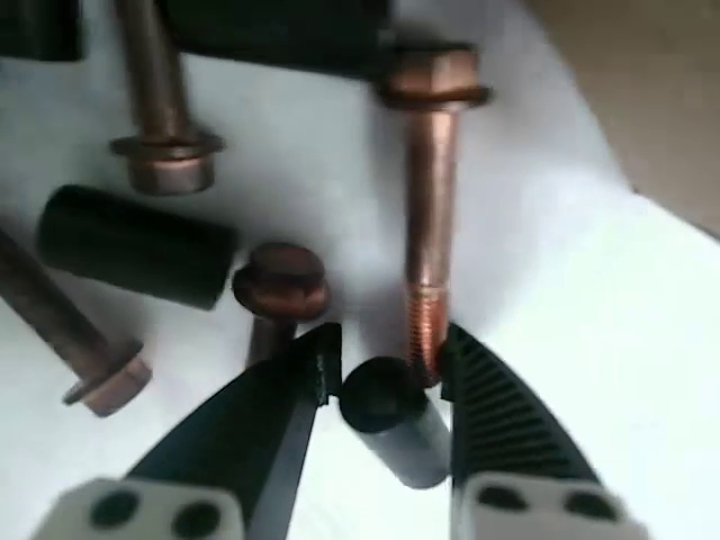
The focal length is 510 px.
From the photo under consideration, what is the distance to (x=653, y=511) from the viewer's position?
5.89 inches

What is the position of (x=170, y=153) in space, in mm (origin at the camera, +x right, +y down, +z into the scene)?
(-37, -22, 94)

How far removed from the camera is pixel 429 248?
0.11m

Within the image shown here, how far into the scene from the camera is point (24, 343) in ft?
0.42

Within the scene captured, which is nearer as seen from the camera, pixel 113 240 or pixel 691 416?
pixel 113 240

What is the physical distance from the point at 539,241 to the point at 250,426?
7.2 centimetres

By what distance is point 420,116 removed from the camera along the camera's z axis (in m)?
0.09

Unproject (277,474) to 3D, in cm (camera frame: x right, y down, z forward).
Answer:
(-1.6, 3.6, 8.9)

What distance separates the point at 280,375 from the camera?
10.8 cm

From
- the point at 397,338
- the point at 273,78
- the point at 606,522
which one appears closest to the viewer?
the point at 606,522

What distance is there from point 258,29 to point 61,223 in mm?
56

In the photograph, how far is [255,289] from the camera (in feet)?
0.35

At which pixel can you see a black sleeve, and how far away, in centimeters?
[394,422], 11.6 centimeters

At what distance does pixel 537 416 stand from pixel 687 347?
52 mm

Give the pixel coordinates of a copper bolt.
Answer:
[433, 215]

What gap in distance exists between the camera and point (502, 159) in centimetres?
10.5

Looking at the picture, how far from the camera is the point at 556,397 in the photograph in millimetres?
132

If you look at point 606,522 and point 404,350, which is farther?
point 404,350

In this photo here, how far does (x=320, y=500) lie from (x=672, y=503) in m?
0.10
